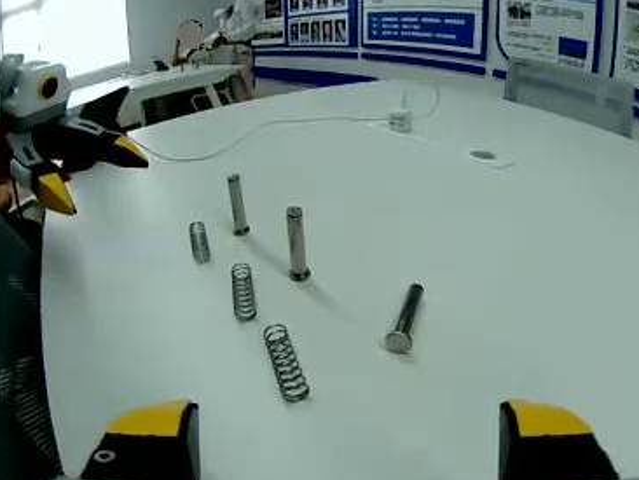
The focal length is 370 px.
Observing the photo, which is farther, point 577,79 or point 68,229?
point 577,79

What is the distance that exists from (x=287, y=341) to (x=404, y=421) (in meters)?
0.090

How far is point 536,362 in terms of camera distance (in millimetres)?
197

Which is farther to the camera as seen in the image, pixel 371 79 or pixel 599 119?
pixel 371 79

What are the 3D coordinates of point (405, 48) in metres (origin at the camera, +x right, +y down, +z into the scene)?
(0.624, -1.440, 2.444)

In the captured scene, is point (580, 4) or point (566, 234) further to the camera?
point (580, 4)

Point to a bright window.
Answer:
(67, 13)

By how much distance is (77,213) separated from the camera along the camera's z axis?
0.416 meters

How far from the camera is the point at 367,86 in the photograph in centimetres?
110.3

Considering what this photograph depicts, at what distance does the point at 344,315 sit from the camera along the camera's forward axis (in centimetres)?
25.2

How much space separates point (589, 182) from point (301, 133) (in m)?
0.487

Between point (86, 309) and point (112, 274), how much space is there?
0.048 m

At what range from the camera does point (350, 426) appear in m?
0.178

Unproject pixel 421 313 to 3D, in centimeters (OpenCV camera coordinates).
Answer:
(7.1, 5.1, 24.7)

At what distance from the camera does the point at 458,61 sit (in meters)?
2.162

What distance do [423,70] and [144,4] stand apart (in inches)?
132.20

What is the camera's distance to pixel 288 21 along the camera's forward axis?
3382mm

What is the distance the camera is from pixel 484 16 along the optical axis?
1843mm
